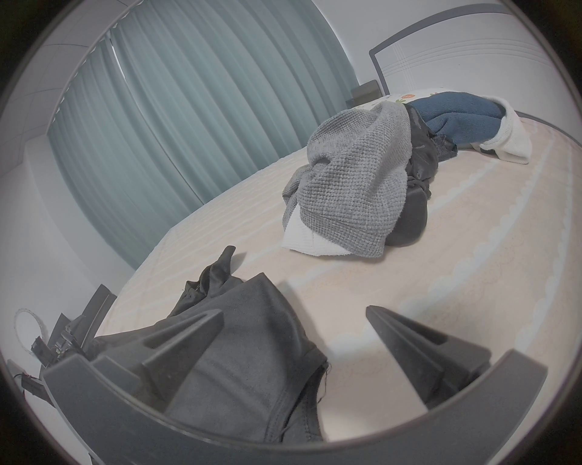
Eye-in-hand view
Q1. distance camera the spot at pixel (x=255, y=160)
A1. 116.5 centimetres

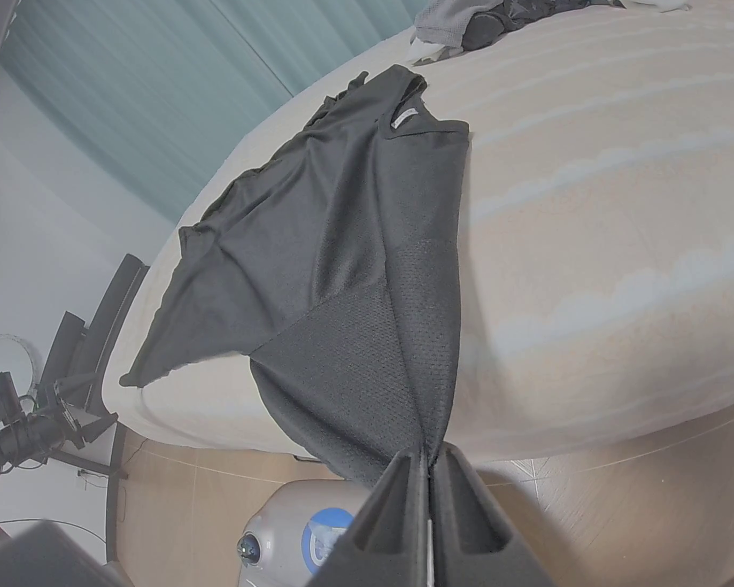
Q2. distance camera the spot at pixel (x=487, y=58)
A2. 27.2 centimetres

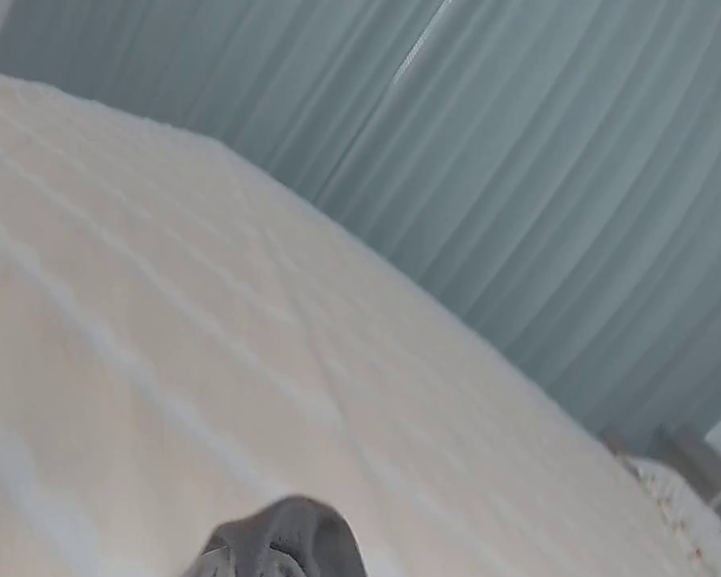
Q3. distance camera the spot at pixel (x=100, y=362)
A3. 15.3 centimetres

